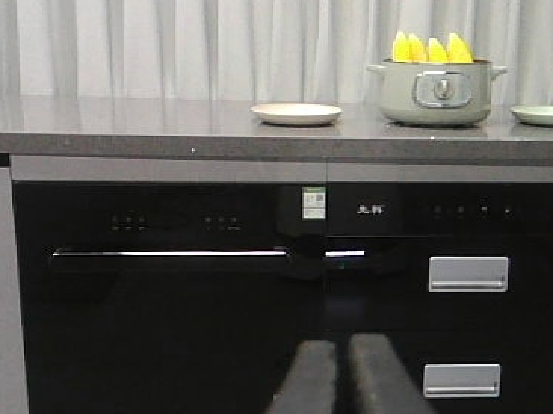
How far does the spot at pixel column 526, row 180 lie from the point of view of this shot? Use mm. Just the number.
1412
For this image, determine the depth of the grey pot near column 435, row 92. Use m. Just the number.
1.574
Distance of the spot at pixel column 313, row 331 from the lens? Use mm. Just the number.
1495
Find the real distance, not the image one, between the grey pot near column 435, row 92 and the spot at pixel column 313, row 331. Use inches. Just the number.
22.2
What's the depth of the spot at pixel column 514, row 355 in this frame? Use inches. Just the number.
59.6
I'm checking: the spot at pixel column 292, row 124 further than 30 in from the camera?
yes
